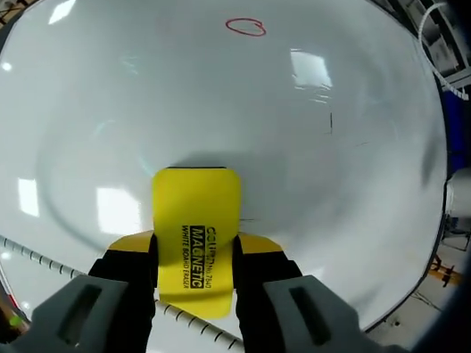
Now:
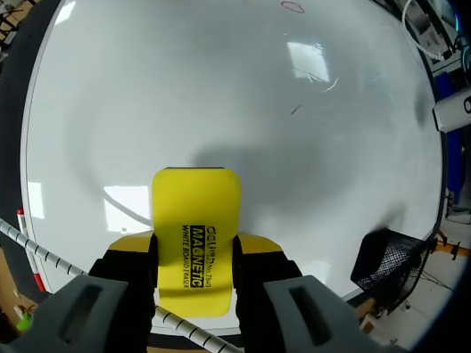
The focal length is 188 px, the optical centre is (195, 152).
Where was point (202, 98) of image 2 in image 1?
[85, 198]
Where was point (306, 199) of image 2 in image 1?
hidden
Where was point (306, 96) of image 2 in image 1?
hidden
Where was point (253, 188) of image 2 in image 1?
hidden
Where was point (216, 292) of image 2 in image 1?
moved
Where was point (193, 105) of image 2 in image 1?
[77, 205]
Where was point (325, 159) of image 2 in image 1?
hidden
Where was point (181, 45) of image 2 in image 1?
[70, 122]
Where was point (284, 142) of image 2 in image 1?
hidden
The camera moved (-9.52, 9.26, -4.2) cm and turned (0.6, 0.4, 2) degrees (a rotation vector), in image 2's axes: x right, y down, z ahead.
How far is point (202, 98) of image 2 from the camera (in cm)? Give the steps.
Same point in image 1: (85, 198)
Lens distortion: too large to triangulate
Estimated depth ≈ 17.1 cm
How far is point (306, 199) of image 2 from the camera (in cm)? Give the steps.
Same point in image 1: hidden, so can't triangulate
Estimated depth ≈ 16.0 cm
